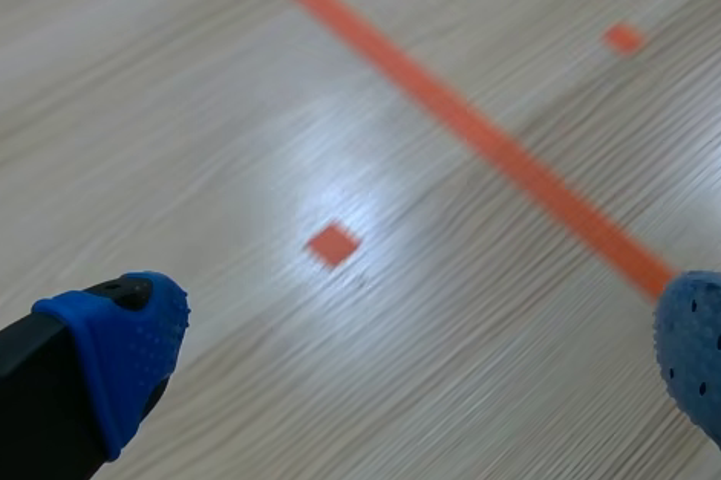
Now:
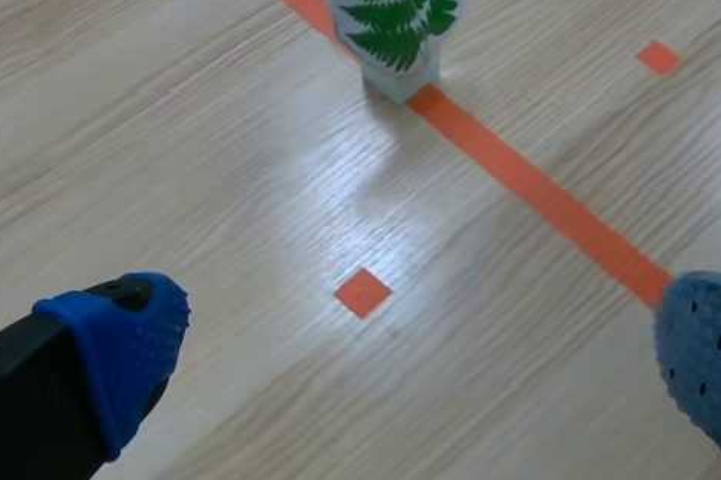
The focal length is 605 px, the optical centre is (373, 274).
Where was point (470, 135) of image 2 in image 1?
[443, 102]
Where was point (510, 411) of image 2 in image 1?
[473, 357]
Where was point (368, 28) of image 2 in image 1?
moved
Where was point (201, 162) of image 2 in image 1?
[180, 121]
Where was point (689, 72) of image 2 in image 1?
[652, 52]
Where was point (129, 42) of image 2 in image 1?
[114, 7]
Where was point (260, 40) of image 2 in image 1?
[243, 10]
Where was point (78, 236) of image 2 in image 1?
[56, 186]
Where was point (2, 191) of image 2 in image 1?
out of view
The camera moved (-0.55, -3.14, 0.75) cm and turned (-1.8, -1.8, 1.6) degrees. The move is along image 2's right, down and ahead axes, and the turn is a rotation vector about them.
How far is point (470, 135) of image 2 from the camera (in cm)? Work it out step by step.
Same point in image 1: (443, 102)
Lens distortion: small
Without the rotation = (443, 102) rotated by (1.8, 1.8, -1.6) degrees = (458, 78)
Parallax in y = 78 - 135 = -57 px
Pixels from centre = 78 - 274 = -196 px
Depth = (focal length * move down - pixels from centre * move ahead) / parallax = (605 * (-3.14) - (-196) * 0.75) / (-57) = (-1899.7 - (-147)) / (-57) = -1752.7 / (-57) = 30.7 cm
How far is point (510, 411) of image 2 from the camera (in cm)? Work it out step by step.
Same point in image 1: (473, 357)
Lens distortion: small
Without the rotation = (473, 357) rotated by (1.8, 1.8, -1.6) degrees = (494, 335)
Parallax in y = 335 - 411 = -76 px
Pixels from centre = 335 - 274 = 61 px
Depth = (focal length * move down - pixels from centre * move ahead) / parallax = (605 * (-3.14) - 61 * 0.75) / (-76) = (-1899.7 - 45.75) / (-76) = -1945.45 / (-76) = 25.6 cm
